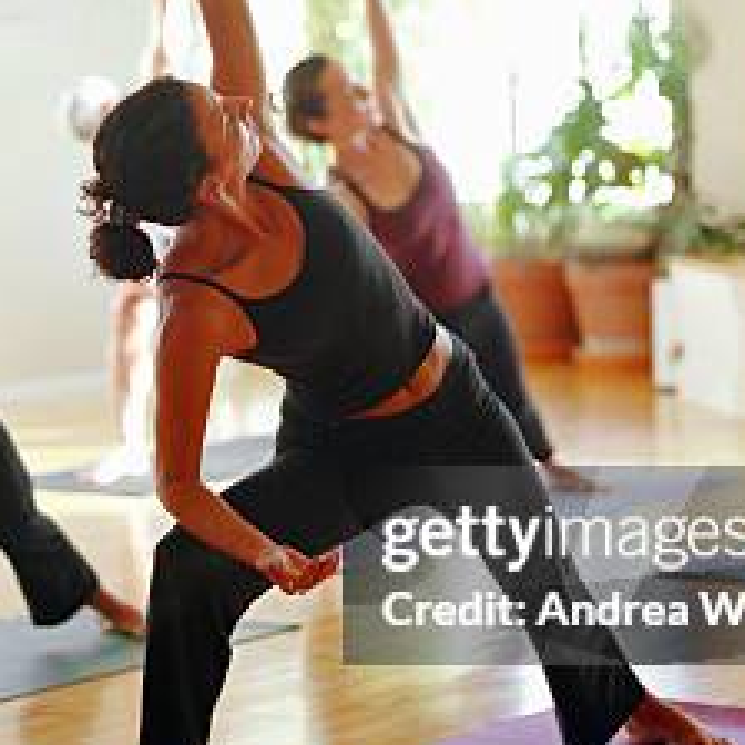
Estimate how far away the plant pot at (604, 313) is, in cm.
989.8
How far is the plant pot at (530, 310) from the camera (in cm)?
1013.3
